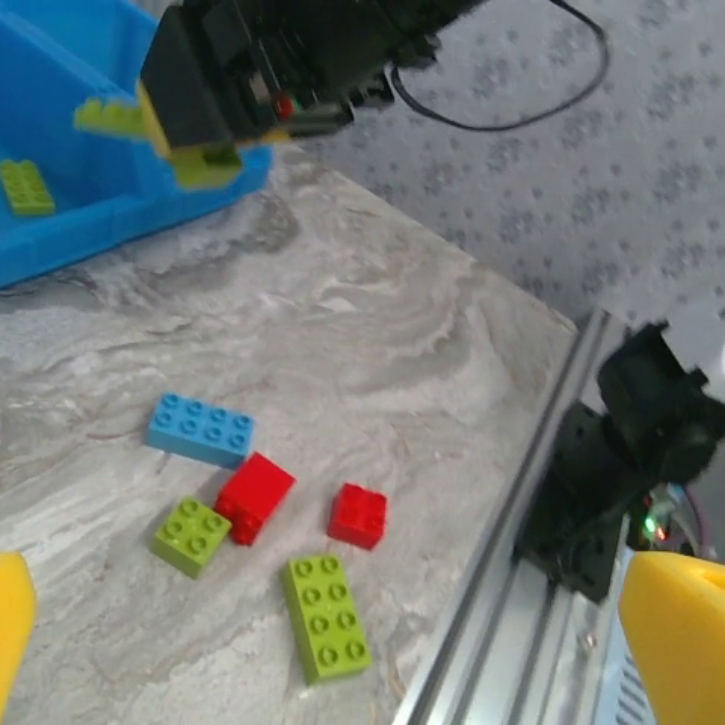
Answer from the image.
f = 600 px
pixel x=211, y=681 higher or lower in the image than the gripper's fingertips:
lower
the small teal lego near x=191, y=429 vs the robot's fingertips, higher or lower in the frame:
higher
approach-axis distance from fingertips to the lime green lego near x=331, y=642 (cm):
14.9
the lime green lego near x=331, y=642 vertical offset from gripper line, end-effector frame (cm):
down: 19.6
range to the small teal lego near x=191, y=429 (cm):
36.9
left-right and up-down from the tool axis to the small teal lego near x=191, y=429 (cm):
left: 8.3 / down: 12.5
